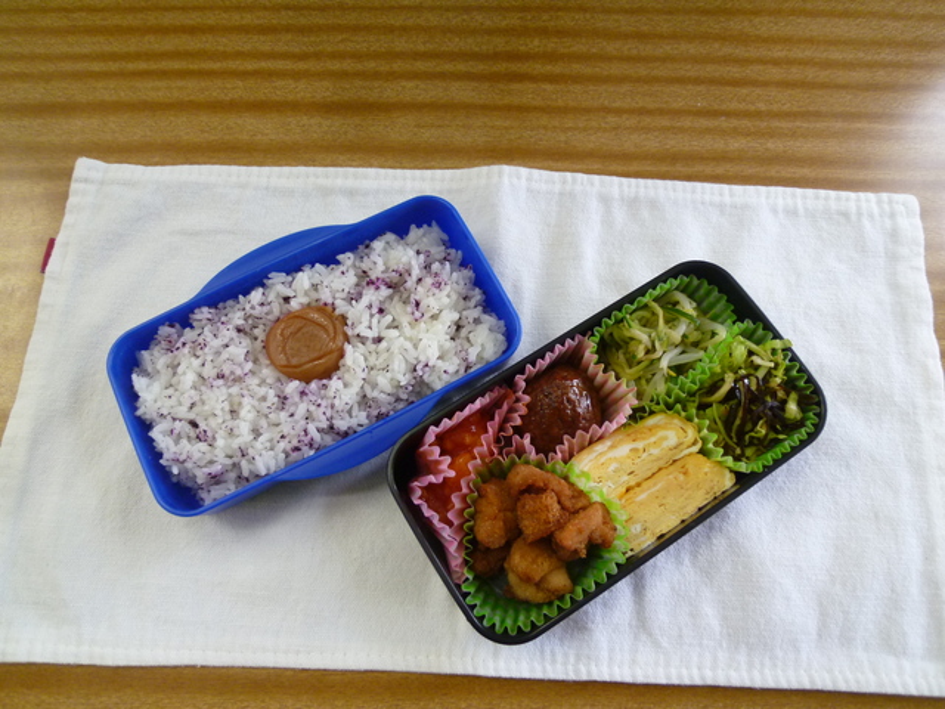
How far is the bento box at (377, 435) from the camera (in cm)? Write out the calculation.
Edge pixels: (126, 430), (500, 281)
True span ≈ 20.1 cm
Apparent span = √((500 - 126)² + (430 - 281)²) = 403 px
Focal length ≈ 650 px
Distance = focal length × true span / apparent span = 650 × 20.1 / 403 = 32.4 cm
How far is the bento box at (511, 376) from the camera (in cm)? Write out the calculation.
Edge pixels: (430, 564), (776, 328)
True span ≈ 20.2 cm
Apparent span = √((776 - 430)² + (564 - 328)²) = 419 px
Distance = focal length × true span / apparent span = 650 × 20.2 / 419 = 31.3 cm
